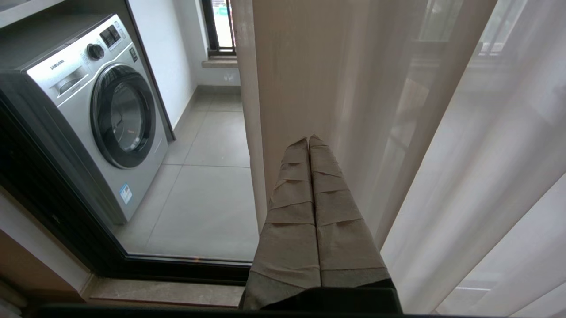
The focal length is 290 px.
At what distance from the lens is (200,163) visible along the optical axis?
166.8cm

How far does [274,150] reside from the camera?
16.14 inches

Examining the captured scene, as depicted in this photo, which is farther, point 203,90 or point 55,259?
point 203,90

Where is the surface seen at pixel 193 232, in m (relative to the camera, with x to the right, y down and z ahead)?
(-0.449, 0.325, 1.360)

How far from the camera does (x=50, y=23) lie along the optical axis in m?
1.102

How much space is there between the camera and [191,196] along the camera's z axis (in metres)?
1.505

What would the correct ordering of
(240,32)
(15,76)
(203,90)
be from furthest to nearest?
(203,90) → (15,76) → (240,32)

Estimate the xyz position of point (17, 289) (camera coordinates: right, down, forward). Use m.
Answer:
(-1.026, 0.469, 1.073)

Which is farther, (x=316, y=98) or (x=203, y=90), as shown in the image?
(x=203, y=90)

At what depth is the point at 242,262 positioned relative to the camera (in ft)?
3.768

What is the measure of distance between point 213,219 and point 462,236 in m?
1.116

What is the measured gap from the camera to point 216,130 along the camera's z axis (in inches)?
73.47

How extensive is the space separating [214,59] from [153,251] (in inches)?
53.56

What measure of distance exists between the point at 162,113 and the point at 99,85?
53.2 centimetres

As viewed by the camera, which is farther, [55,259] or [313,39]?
[55,259]

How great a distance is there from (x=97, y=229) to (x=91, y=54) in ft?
2.170

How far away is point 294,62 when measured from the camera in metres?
0.322

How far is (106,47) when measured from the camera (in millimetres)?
1132

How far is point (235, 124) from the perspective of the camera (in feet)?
6.255

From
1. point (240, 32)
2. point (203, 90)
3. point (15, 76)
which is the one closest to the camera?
point (240, 32)

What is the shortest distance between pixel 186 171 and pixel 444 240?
138.2cm

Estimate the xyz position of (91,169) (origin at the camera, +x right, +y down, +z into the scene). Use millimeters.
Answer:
(-764, 17, 1100)

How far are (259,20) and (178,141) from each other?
5.396 ft
